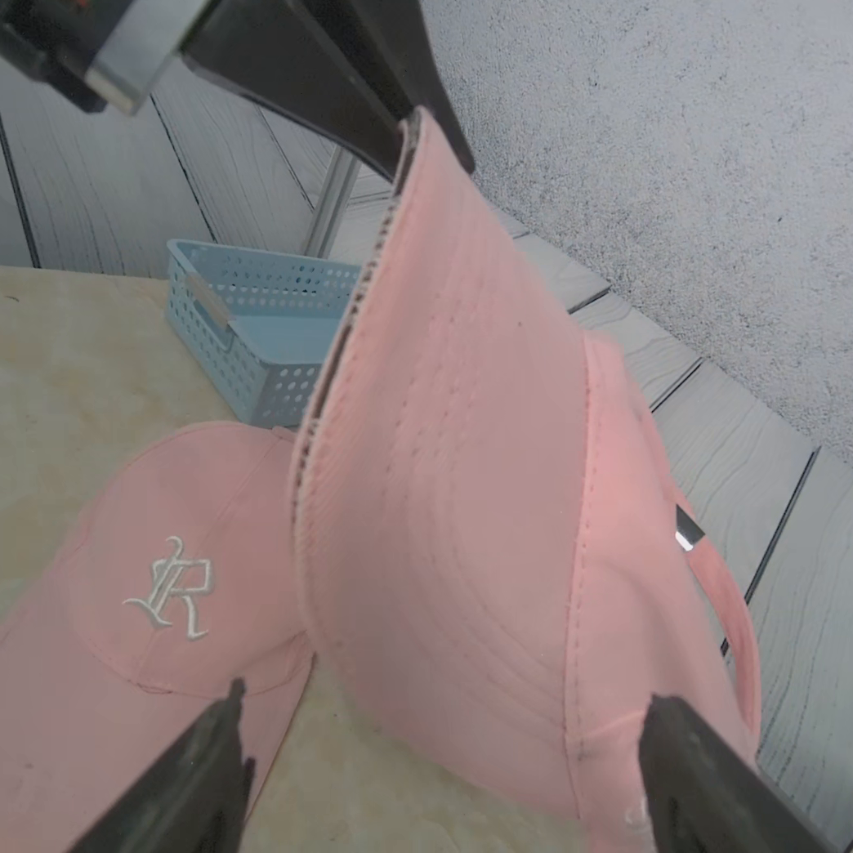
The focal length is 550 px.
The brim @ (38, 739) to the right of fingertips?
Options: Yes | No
No
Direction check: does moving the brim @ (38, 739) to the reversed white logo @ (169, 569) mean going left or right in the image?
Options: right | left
right
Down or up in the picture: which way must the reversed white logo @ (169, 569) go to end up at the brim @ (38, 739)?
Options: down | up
down
